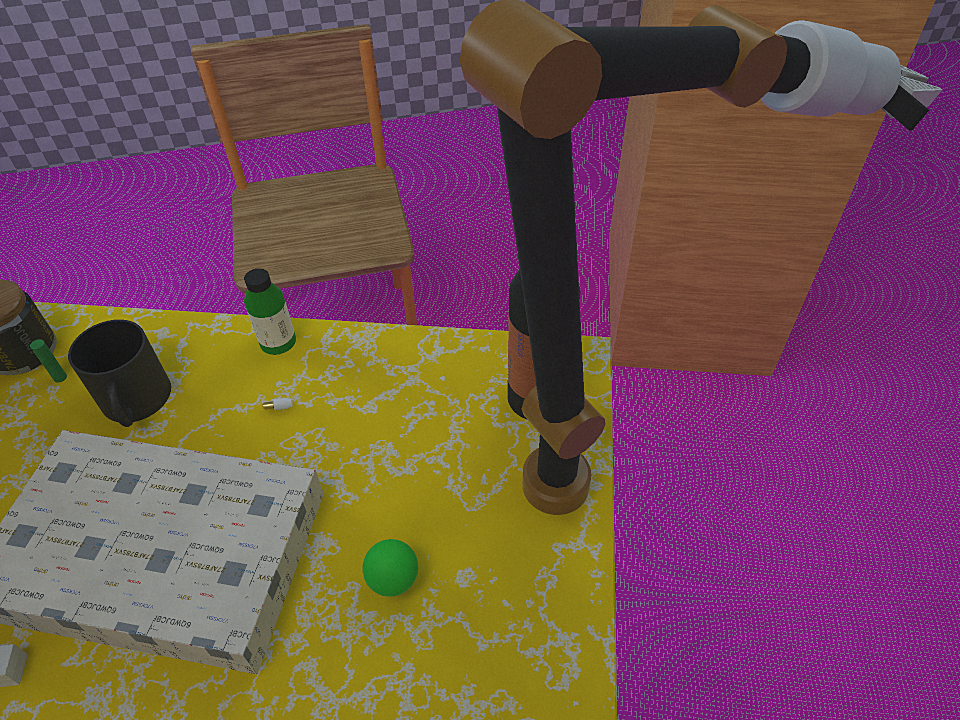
From this photo, how wide is the ball?
roughly 5.5 cm
